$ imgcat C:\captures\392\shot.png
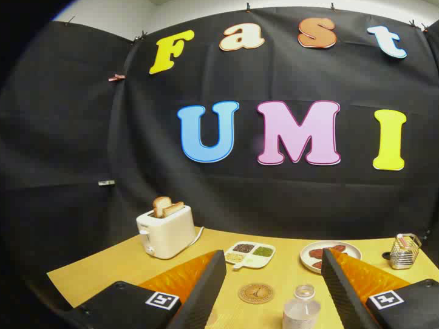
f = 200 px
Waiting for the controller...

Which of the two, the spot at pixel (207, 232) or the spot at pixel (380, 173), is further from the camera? The spot at pixel (207, 232).
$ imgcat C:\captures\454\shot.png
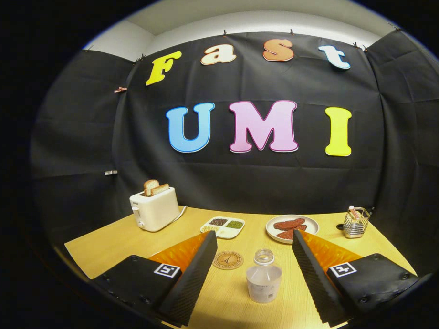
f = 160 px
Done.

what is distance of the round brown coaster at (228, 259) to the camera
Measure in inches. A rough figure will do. 14 in.
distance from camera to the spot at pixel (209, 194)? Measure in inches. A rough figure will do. 34 in.
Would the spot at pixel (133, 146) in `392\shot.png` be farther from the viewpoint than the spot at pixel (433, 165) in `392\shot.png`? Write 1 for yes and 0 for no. 1
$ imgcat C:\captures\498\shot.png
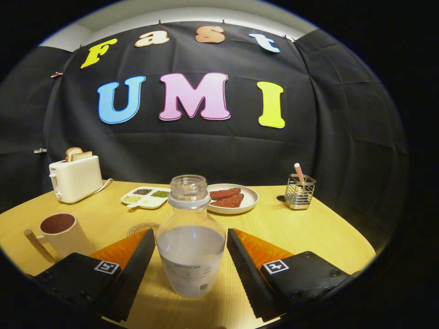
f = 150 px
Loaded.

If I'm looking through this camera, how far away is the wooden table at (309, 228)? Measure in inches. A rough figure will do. 11 in.
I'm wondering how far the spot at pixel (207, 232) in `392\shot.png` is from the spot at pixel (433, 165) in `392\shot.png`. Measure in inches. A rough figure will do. 44 in.
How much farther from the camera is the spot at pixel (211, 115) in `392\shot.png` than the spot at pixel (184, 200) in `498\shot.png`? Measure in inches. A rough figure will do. 32 in.
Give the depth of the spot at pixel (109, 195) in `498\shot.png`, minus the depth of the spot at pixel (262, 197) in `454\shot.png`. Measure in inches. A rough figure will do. -13 in.
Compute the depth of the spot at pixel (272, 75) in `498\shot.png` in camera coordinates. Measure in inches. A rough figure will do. 27 in.
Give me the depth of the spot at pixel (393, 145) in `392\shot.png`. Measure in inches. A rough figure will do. 23 in.
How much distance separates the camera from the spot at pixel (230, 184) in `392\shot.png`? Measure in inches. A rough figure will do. 35 in.
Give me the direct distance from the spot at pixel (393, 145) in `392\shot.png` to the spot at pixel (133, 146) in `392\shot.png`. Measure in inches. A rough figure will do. 54 in.
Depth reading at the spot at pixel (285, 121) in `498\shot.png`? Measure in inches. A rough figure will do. 29 in.
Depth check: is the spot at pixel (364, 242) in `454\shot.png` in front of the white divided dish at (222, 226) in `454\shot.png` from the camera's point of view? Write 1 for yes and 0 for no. 1
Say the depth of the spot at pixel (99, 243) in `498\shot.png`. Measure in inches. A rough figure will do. 7 in.
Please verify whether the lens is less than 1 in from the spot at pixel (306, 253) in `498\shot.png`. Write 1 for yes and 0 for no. 0
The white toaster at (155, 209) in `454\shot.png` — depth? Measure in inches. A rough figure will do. 22 in.
